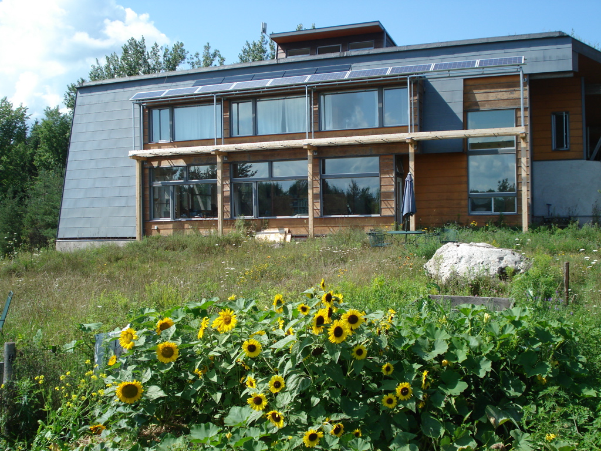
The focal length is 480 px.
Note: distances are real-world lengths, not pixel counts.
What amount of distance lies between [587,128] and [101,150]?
20707 mm

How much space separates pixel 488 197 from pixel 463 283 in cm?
928

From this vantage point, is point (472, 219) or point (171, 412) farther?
point (472, 219)

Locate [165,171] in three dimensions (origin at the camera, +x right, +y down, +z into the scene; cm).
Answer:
(-489, -197, 1727)

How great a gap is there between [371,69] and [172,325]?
47.1ft

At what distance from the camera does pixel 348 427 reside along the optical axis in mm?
2889

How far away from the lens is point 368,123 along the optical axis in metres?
15.2

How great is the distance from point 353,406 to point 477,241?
28.0 feet

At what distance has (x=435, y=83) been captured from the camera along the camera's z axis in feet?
50.1

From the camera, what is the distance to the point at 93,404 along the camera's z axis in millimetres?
3453

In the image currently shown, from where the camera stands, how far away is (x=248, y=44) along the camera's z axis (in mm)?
40000

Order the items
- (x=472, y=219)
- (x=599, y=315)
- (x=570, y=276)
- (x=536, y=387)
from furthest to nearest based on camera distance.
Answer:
1. (x=472, y=219)
2. (x=570, y=276)
3. (x=599, y=315)
4. (x=536, y=387)

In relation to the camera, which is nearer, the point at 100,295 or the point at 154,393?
the point at 154,393

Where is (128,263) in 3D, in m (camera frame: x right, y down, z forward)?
(-3.82, 0.84, 10.54)

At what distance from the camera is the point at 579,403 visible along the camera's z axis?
3.04 meters

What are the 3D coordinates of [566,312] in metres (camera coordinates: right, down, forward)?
(2.50, 0.82, 4.48)

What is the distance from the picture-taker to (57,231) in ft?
65.7

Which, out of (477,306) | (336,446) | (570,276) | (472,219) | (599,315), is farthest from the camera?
(472,219)

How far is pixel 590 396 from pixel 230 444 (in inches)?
89.7

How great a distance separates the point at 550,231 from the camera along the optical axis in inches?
500

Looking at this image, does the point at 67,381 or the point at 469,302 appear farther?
the point at 469,302

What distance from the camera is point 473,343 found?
9.90 ft

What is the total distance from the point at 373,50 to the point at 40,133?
83.3 feet
